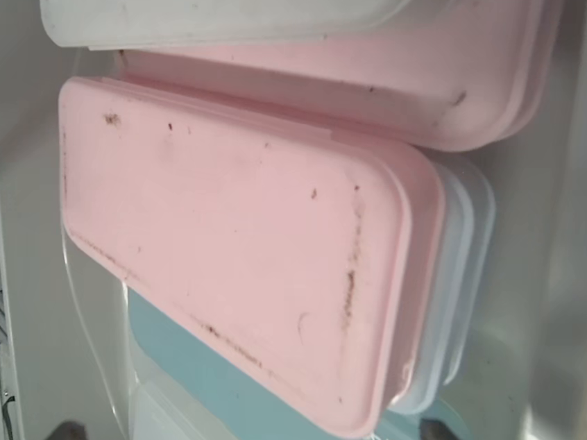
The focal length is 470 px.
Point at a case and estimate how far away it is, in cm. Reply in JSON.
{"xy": [245, 244], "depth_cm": 16.8}
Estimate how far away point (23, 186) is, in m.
0.323
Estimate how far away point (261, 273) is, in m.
0.165
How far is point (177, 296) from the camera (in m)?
0.200
